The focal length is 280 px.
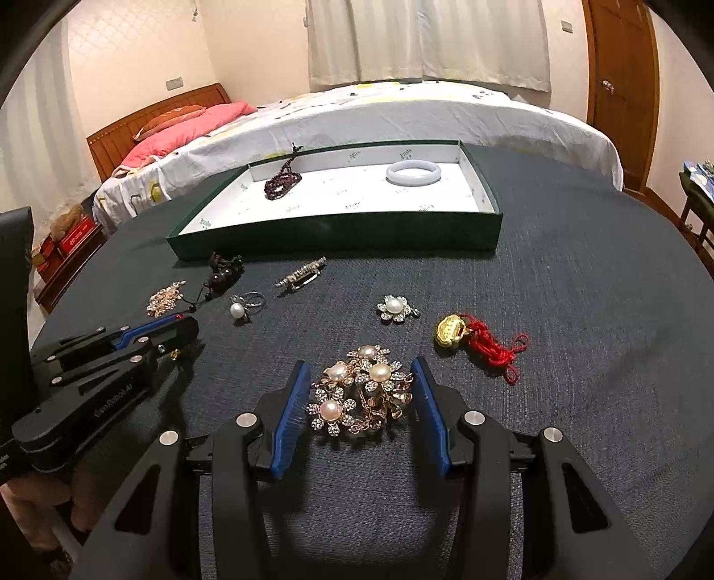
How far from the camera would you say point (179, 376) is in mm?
158

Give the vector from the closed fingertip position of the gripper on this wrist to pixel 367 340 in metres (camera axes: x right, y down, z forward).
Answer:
(0.003, -0.012, 0.031)

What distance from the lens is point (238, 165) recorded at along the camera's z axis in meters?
0.614

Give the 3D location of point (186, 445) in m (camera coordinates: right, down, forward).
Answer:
(-0.053, 0.044, 0.062)

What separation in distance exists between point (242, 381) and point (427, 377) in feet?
0.367

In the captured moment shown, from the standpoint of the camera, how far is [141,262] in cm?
29.3

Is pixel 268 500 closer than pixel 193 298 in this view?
Yes

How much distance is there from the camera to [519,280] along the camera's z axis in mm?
173

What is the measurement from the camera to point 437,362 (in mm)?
143

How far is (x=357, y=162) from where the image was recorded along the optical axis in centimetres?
35.4

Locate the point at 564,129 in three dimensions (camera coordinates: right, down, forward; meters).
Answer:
(0.429, -0.358, 0.369)

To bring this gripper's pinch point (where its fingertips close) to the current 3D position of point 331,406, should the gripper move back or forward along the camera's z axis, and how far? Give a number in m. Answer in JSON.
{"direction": "back", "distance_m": 0.023}

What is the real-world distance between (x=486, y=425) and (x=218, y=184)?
0.607m

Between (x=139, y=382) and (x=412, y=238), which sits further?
(x=412, y=238)

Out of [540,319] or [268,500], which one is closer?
[268,500]

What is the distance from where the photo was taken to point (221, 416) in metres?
0.135

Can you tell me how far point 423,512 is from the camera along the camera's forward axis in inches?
3.55

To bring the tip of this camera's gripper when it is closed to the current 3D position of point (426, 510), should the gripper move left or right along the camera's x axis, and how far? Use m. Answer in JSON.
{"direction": "right", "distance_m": 0.028}

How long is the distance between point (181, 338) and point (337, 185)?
0.835 feet

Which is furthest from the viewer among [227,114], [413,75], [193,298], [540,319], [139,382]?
[413,75]

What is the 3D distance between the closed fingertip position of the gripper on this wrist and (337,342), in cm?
3.8

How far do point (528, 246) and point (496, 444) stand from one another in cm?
19.0

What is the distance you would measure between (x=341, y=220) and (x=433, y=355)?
0.117 metres

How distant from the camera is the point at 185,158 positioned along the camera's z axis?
0.643 metres

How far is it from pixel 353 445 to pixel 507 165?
425 millimetres

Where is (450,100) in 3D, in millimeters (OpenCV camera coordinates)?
(184, -406, 428)

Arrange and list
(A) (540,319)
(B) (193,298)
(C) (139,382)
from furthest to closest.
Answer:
(B) (193,298)
(A) (540,319)
(C) (139,382)
